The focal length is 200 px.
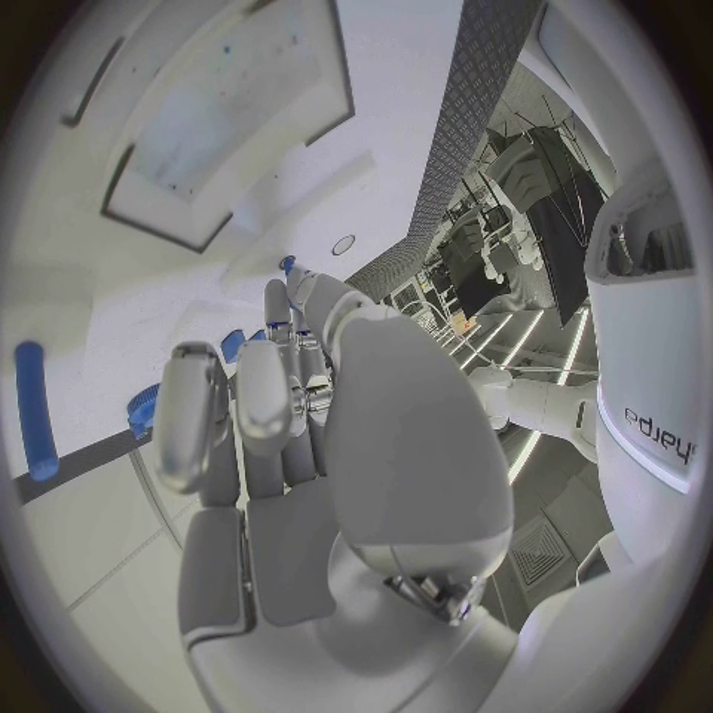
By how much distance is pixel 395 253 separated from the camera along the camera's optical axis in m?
0.299

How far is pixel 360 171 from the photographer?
9.8 centimetres

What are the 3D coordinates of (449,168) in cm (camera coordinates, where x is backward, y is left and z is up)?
(-14.4, -9.5, 14.2)

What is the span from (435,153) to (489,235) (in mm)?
2575

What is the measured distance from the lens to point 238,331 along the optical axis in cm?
17.0

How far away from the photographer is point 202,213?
0.050 metres

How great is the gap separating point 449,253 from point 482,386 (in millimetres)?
2571

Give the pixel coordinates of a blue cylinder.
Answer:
(36,412)

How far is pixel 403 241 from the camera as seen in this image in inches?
10.51

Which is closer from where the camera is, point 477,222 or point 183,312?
point 183,312

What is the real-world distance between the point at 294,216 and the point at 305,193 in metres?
0.014

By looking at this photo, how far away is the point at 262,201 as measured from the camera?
0.077 meters

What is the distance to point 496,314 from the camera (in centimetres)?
335.5

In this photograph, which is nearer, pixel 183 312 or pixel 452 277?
pixel 183 312

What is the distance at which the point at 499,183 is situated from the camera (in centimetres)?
97.9

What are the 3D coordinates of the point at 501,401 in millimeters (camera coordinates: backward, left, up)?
(-374, -346, -84)

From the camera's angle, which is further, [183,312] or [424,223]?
[424,223]

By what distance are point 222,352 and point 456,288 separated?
115.30 inches
